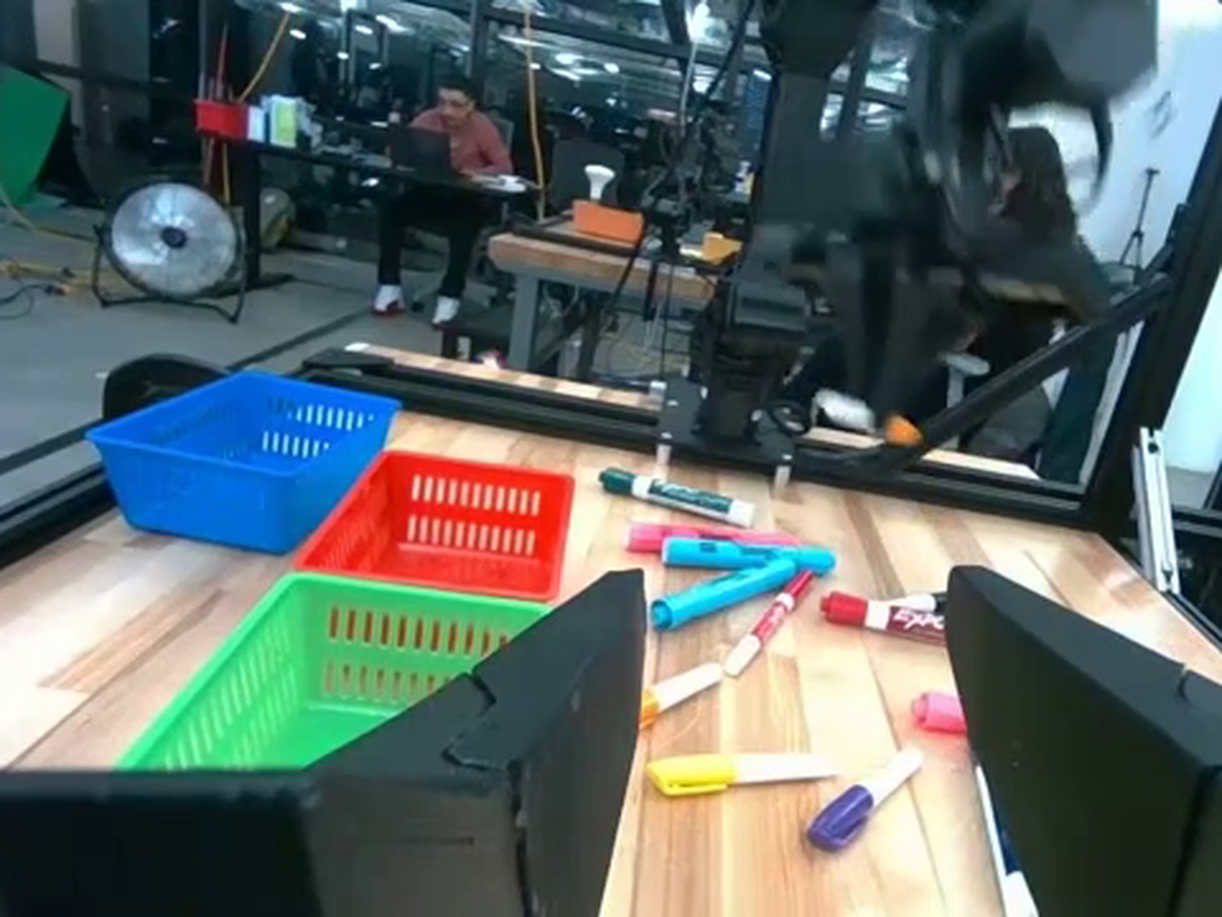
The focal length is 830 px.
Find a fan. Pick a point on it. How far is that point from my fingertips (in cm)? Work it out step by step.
Where the fingertips would meet: at (804, 611), depth ≈ 11.0 cm
Fan: at (171, 238), depth ≈ 337.4 cm
Ahead = object depth - fingertip depth = 337.4 - 11.0 = 326.4 cm
Right of the fingertips ≈ -230.9 cm
Down from the fingertips ≈ -96.3 cm
Straight-line distance = sqrt(ahead^2 + right^2 + down^2) = sqrt(326.4^2 + (-230.9)^2 + (-96.3)^2) = 411.2 cm
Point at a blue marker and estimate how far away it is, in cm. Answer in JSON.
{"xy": [726, 589], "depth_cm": 49.6}
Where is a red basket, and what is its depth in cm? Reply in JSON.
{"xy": [444, 523], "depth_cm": 50.1}
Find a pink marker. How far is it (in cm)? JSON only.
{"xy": [647, 533], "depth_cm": 56.4}
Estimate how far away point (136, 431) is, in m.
0.460
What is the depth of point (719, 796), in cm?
35.3
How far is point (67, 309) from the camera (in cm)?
345.0
